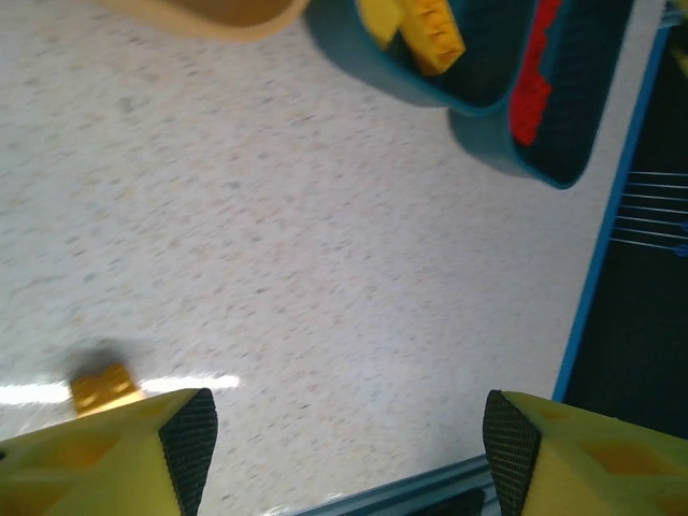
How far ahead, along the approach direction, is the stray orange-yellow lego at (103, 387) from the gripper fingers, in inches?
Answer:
4 inches
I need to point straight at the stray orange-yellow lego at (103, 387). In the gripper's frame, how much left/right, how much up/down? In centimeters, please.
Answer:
Left: 13 centimeters, down: 9 centimeters
